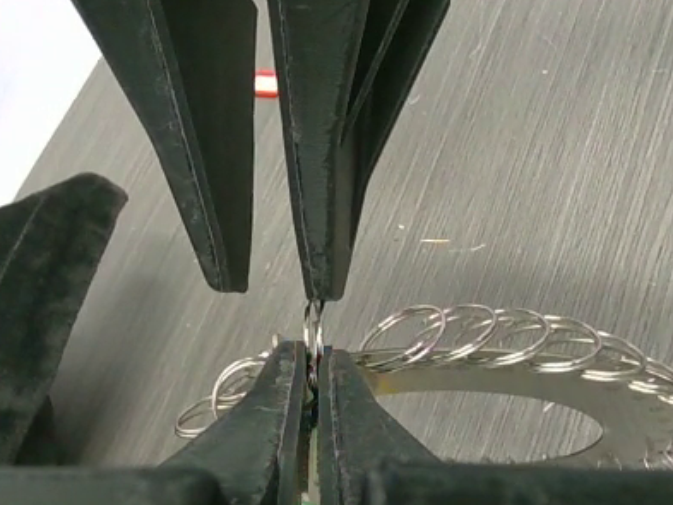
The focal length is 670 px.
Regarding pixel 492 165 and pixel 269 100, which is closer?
pixel 492 165

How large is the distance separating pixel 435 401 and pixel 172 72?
25.0 cm

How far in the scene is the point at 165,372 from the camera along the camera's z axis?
42.7 cm

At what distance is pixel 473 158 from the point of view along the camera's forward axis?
39.7 centimetres

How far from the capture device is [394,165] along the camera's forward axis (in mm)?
422

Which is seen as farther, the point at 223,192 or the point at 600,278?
the point at 600,278

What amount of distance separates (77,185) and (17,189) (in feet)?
0.985

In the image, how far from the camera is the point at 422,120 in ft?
1.412

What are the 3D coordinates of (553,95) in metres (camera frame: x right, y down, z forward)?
(0.125, -0.090, 0.392)

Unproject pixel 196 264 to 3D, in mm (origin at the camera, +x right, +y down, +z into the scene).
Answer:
(-97, 9, 463)

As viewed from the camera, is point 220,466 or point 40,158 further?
point 40,158

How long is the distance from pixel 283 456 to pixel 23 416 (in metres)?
0.305

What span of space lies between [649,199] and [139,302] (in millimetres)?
330

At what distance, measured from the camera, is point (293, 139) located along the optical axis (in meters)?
0.124

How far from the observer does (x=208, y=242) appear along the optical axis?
0.464ft

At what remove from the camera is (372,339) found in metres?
0.369

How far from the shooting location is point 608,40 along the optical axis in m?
0.393
